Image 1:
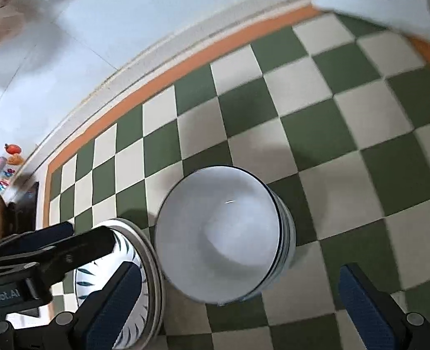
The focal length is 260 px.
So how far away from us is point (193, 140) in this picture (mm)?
About 366 mm
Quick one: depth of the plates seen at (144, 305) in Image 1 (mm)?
About 284 mm
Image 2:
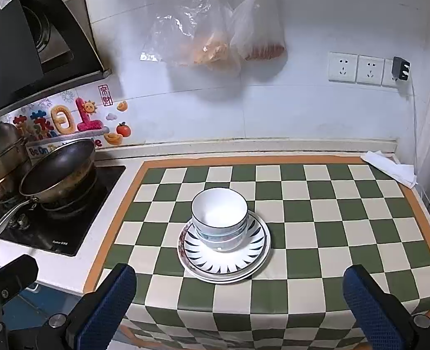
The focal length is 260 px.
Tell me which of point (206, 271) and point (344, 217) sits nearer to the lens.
Point (206, 271)
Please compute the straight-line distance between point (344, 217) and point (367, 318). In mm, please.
About 572 mm
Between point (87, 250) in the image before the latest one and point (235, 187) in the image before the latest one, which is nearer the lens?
Point (87, 250) in the image before the latest one
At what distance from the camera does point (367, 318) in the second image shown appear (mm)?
About 75 mm
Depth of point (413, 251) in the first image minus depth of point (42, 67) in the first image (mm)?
About -219 mm
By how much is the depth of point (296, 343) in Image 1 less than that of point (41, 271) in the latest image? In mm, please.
355 mm
